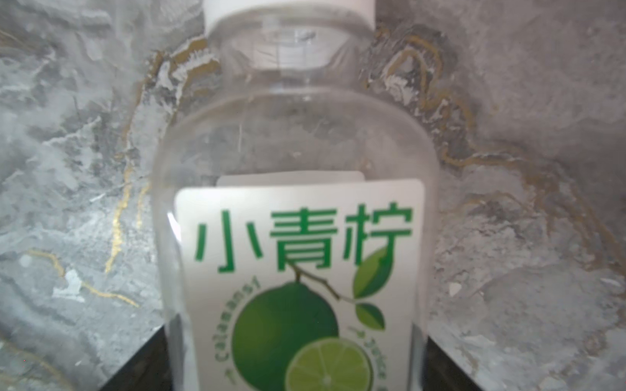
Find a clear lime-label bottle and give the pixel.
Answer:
(296, 146)

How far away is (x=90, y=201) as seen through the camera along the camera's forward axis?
88mm

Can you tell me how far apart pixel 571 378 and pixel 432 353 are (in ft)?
0.341

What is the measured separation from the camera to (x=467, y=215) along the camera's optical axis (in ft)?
0.351

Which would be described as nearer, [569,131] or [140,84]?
[140,84]

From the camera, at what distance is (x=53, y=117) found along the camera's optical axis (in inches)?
3.15

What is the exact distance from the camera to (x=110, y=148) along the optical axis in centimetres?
8.5

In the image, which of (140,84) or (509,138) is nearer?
(140,84)

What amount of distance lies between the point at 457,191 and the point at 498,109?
0.031 m

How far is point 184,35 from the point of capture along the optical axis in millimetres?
79

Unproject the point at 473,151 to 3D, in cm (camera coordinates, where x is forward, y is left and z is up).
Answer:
(10.1, -5.9, 1.5)

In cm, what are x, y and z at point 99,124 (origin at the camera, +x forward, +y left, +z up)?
(8.2, 7.6, 2.3)

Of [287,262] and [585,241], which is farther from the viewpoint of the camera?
[585,241]

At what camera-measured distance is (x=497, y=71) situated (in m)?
0.095

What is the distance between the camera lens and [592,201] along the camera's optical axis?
0.111 metres

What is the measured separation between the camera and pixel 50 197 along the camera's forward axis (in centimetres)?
8.6

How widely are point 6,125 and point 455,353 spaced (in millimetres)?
195

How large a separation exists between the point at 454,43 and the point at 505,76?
0.072ft
